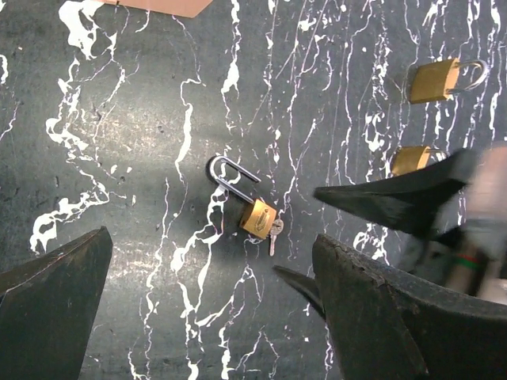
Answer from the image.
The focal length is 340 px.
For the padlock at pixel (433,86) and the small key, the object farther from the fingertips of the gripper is the padlock.
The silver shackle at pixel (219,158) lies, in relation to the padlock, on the left side of it in the image.
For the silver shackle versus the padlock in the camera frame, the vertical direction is down.
